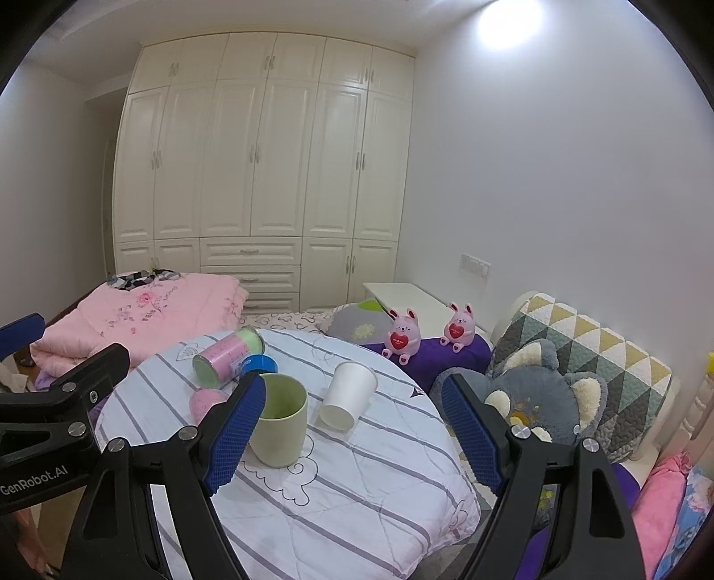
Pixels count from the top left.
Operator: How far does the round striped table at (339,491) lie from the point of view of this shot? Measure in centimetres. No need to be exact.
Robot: About 26 centimetres.
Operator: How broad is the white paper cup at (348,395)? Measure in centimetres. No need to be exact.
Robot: About 6 centimetres.
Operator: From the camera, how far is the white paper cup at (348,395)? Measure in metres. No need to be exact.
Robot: About 0.36 metres.
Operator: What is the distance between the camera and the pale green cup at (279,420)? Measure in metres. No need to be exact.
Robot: About 0.25 metres.
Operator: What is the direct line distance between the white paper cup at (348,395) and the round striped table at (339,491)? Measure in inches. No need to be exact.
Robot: About 5 inches.
